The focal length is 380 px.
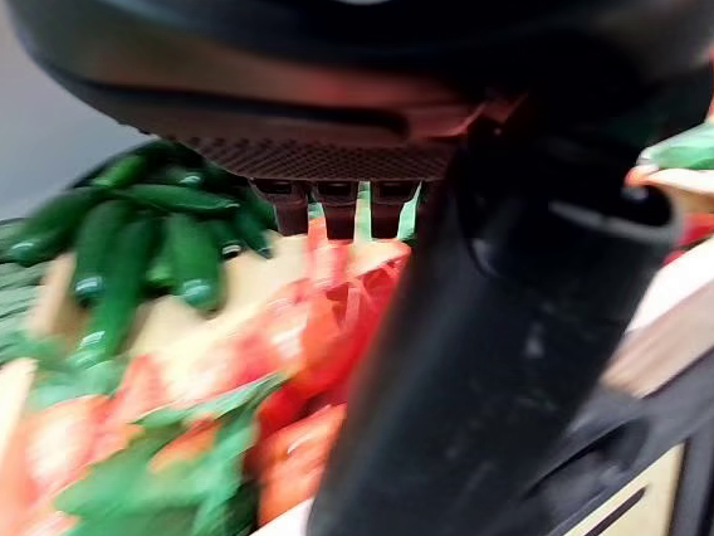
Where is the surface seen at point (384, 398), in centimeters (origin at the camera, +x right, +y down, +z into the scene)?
(0.4, 2.1, 6.2)

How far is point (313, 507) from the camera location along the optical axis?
8.5cm

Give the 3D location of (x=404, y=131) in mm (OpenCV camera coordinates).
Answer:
(7, -20, 57)

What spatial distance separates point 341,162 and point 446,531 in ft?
0.235

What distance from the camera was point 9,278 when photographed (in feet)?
1.328

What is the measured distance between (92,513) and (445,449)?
0.420 feet

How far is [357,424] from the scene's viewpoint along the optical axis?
6.8 cm

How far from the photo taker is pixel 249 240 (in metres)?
0.380

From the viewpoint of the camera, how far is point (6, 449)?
177 mm

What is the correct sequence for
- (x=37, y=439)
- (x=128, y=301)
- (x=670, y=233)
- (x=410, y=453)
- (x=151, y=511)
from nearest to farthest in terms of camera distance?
(x=670, y=233)
(x=410, y=453)
(x=151, y=511)
(x=37, y=439)
(x=128, y=301)

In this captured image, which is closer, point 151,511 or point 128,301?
point 151,511

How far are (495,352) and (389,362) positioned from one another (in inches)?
0.67

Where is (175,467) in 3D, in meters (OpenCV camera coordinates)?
(-0.062, 0.069, 0.133)

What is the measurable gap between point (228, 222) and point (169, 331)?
0.462 feet

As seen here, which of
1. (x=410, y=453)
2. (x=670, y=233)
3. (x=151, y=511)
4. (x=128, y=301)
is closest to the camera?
(x=670, y=233)

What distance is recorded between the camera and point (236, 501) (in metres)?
0.128

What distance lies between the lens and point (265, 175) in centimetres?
8.0

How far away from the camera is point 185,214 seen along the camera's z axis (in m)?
0.406

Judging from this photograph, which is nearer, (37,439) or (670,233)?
(670,233)

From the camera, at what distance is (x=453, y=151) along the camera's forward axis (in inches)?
2.42

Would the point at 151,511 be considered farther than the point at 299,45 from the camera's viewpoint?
Yes

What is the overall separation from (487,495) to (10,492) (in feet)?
0.689

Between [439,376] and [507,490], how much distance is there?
0.026 m
